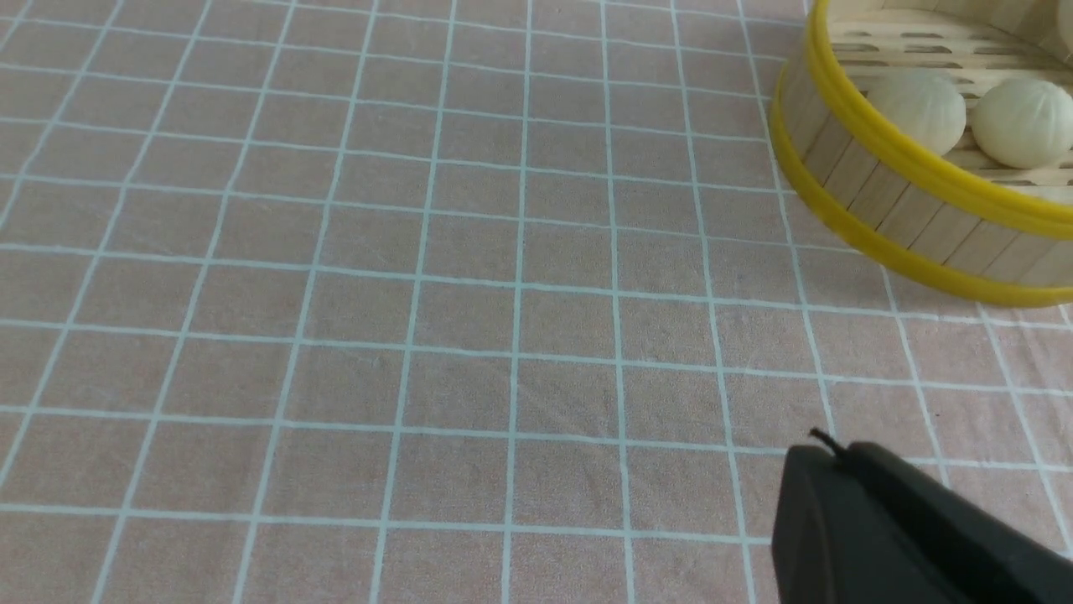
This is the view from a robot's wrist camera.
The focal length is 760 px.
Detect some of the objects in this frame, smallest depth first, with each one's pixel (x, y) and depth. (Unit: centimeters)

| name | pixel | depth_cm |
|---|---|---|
| yellow-rimmed bamboo basket | [963, 223] | 35.9 |
| white egg | [925, 106] | 37.7 |
| white egg | [1021, 123] | 39.0 |

